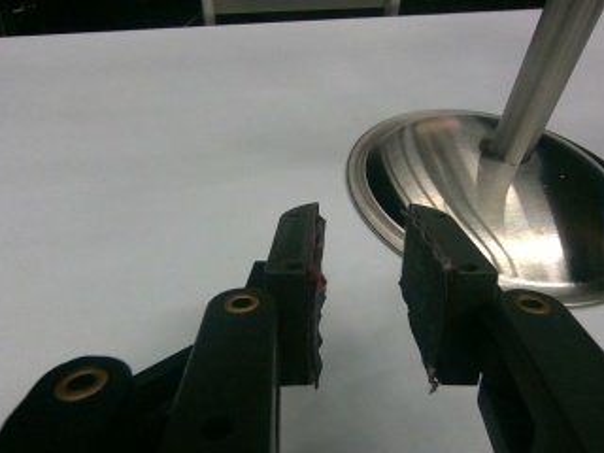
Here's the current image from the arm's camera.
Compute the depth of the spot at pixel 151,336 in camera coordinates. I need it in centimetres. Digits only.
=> 13.8
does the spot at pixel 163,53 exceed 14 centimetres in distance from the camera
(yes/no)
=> yes
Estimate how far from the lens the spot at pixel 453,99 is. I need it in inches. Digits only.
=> 10.6
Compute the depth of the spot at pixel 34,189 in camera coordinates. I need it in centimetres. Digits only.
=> 19.1
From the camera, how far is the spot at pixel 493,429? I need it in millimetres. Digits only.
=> 67
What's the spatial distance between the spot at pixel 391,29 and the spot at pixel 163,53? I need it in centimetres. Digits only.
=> 19.8
